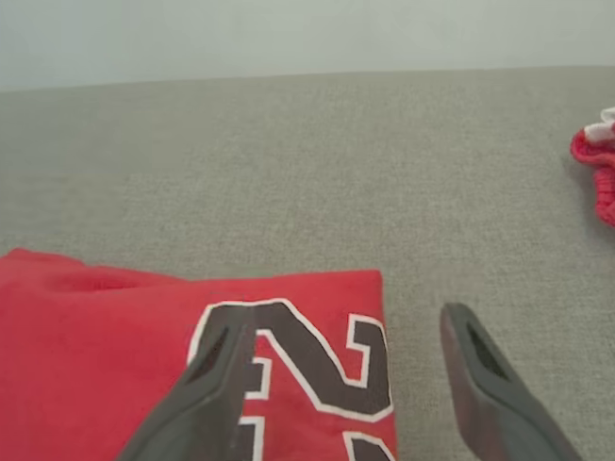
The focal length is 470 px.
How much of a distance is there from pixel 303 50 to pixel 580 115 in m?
0.352

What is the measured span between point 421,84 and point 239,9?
275mm

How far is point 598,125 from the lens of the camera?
0.862 feet

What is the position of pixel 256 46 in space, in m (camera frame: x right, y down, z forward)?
(-0.058, -0.215, 0.599)

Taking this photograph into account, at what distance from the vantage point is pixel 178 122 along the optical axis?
38.0 centimetres

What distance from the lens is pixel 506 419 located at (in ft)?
0.234

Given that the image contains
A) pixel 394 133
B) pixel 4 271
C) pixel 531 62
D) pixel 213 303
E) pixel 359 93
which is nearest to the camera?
pixel 213 303

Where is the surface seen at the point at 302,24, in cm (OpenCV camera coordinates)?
(-0.3, -23.3, 57.7)

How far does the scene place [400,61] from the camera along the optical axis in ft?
1.916

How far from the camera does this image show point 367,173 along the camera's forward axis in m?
0.299

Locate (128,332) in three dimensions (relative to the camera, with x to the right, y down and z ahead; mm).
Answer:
(-68, 39, 181)

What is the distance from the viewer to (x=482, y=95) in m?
0.372

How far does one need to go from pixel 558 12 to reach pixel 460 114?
0.287 metres

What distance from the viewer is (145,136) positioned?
1.201ft

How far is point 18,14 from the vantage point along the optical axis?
607mm

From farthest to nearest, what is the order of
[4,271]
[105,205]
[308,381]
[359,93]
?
1. [359,93]
2. [105,205]
3. [4,271]
4. [308,381]

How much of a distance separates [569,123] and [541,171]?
7.0 cm

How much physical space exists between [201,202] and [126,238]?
0.047 metres

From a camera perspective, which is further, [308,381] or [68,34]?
[68,34]

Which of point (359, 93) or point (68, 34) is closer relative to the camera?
point (359, 93)

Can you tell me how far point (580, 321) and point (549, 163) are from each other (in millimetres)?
127

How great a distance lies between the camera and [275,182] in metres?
0.302
